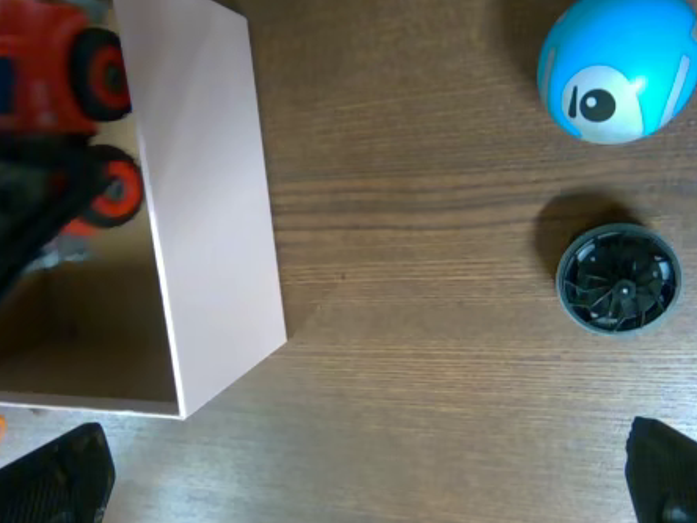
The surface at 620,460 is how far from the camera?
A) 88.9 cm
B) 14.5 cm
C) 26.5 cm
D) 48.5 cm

C) 26.5 cm

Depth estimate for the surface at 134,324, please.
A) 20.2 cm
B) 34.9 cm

B) 34.9 cm

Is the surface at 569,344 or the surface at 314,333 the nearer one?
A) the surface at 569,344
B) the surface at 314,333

A) the surface at 569,344

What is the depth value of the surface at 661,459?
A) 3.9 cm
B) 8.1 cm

B) 8.1 cm

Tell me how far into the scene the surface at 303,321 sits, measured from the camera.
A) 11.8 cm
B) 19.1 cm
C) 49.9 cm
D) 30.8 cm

D) 30.8 cm

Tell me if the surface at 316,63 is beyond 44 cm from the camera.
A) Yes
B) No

B) No

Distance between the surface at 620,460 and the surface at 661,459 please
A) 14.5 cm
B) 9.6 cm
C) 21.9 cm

C) 21.9 cm

